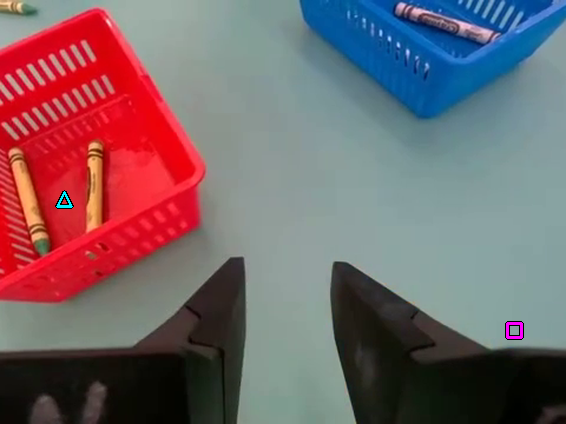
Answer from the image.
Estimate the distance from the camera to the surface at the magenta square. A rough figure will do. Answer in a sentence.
The surface at the magenta square sits 7 inches from the camera.
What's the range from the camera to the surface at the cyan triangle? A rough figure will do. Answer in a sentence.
The z-distance from the camera to the surface at the cyan triangle is 9 inches.
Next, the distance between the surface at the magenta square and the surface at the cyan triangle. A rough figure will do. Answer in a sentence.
The distance from the surface at the magenta square to the surface at the cyan triangle is 10 inches.
